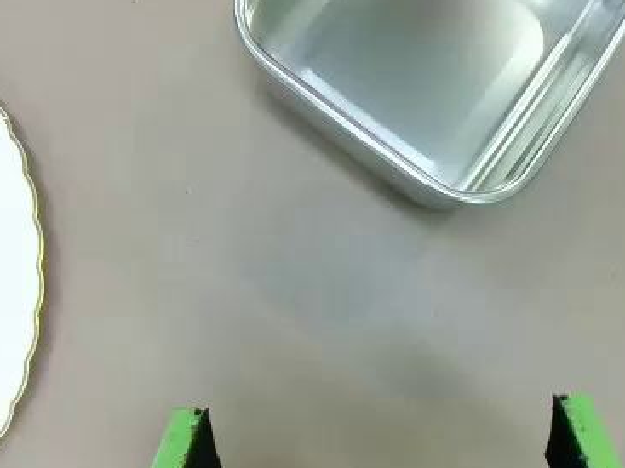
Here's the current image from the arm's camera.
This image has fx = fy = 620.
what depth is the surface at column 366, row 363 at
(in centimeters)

about 25.0 cm

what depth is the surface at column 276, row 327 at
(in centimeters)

about 25.0 cm

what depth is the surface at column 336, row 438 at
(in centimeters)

about 24.4 cm

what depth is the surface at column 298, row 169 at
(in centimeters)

about 26.0 cm

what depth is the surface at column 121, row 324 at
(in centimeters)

about 24.5 cm

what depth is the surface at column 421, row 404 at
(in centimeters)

about 24.9 cm

